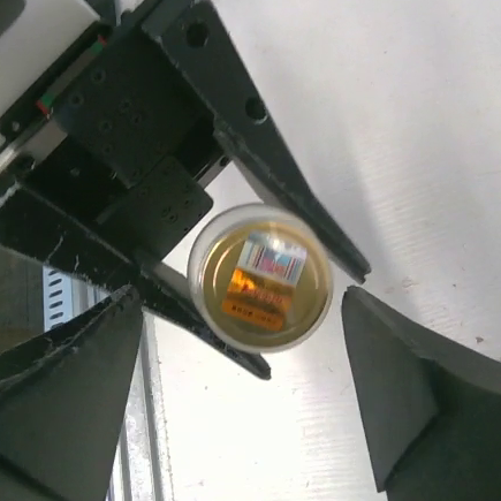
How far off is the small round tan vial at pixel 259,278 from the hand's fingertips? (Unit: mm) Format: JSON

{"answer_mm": 24}

